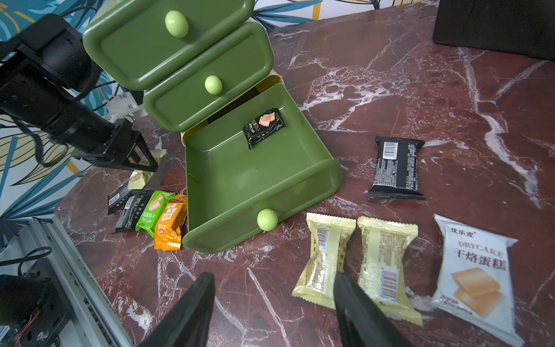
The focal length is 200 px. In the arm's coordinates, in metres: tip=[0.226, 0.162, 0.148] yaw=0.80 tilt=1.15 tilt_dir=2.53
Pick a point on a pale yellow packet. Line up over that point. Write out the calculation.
Pale yellow packet: at (330, 229)
Spot straight below the gripper: (319, 308)
Gap right in the picture ≈ 0.025 m
Gap up in the picture ≈ 0.066 m
Picture right, in the arm's axes = (cos(yaw), sin(yaw)) = (cos(0.80), sin(0.80)) = (0.697, 0.717)
Picture up, in the arm's axes = (-sin(yaw), cos(yaw)) = (-0.717, 0.697)
Move = gap right × picture right + gap up × picture up = 0.025 × (0.697, 0.717) + 0.066 × (-0.717, 0.697) = (-0.030, 0.064) m
Target = tip + move = (0.226, 0.162) + (-0.030, 0.064) = (0.196, 0.226) m
Length of the move = √((-0.030)² + 0.064²) = 0.071 m
Lined up to begin with (within 0.02 m)? 0.071 ≥ 0.02, so no
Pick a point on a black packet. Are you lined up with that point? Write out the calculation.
Black packet: at (396, 178)
Spot straight below the gripper: (319, 308)
Gap right in the picture ≈ 0.106 m
Gap up in the picture ≈ 0.114 m
Picture right, in the arm's axes = (cos(yaw), sin(yaw)) = (cos(0.80), sin(0.80)) = (0.697, 0.717)
Picture up, in the arm's axes = (-sin(yaw), cos(yaw)) = (-0.717, 0.697)
Move = gap right × picture right + gap up × picture up = 0.106 × (0.697, 0.717) + 0.114 × (-0.717, 0.697) = (-0.008, 0.155) m
Target = tip + move = (0.226, 0.162) + (-0.008, 0.155) = (0.218, 0.317) m
Length of the move = √((-0.008)² + 0.155²) = 0.155 m
Lined up (within 0.02 m)? 0.155 ≥ 0.02, so no
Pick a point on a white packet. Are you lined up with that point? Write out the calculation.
White packet: at (473, 294)
Spot straight below the gripper: (319, 308)
Gap right in the picture ≈ 0.125 m
Gap up in the picture ≈ 0.005 m
Picture right, in the arm's axes = (cos(yaw), sin(yaw)) = (cos(0.80), sin(0.80)) = (0.697, 0.717)
Picture up, in the arm's axes = (-sin(yaw), cos(yaw)) = (-0.717, 0.697)
Move = gap right × picture right + gap up × picture up = 0.125 × (0.697, 0.717) + 0.005 × (-0.717, 0.697) = (0.084, 0.093) m
Target = tip + move = (0.226, 0.162) + (0.084, 0.093) = (0.310, 0.255) m
Length of the move = √(0.084² + 0.093²) = 0.125 m
Lined up (within 0.02 m)? 0.125 ≥ 0.02, so no
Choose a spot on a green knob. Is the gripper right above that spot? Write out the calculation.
Green knob: at (176, 20)
Spot straight below the gripper: (319, 308)
Gap right in the picture ≈ -0.092 m
Gap up in the picture ≈ 0.234 m
Picture right, in the arm's axes = (cos(yaw), sin(yaw)) = (cos(0.80), sin(0.80)) = (0.697, 0.717)
Picture up, in the arm's axes = (-sin(yaw), cos(yaw)) = (-0.717, 0.697)
Move = gap right × picture right + gap up × picture up = -0.092 × (0.697, 0.717) + 0.234 × (-0.717, 0.697) = (-0.232, 0.097) m
Target = tip + move = (0.226, 0.162) + (-0.232, 0.097) = (-0.006, 0.259) m
Length of the move = √((-0.232)² + 0.097²) = 0.251 m
Lined up (within 0.02 m)? 0.251 ≥ 0.02, so no
